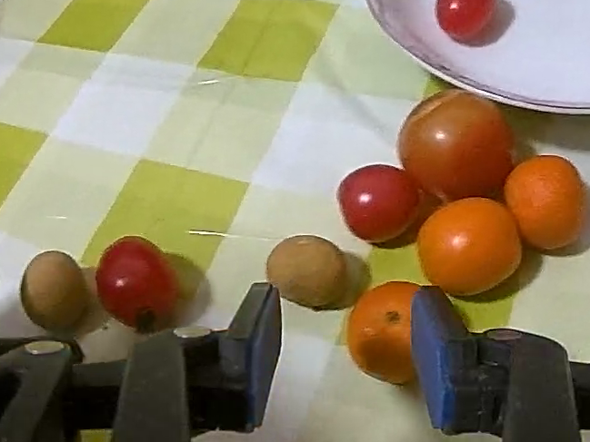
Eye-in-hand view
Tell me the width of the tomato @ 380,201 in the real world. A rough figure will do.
about 29 mm
